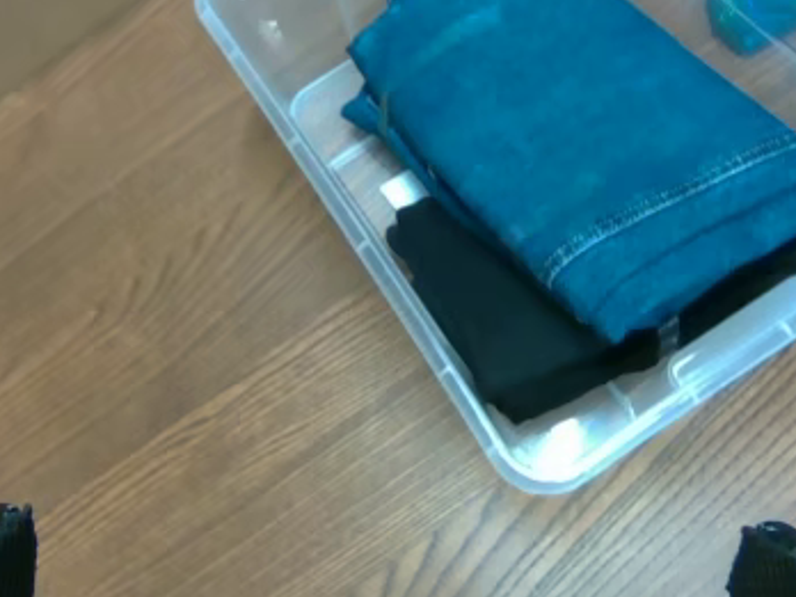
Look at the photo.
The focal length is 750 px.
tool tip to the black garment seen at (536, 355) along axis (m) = 0.28
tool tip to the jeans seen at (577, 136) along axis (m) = 0.35
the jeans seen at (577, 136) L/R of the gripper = right
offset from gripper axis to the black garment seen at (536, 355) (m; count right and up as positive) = 0.08, -0.14
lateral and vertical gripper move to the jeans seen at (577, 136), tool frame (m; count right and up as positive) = 0.11, -0.04
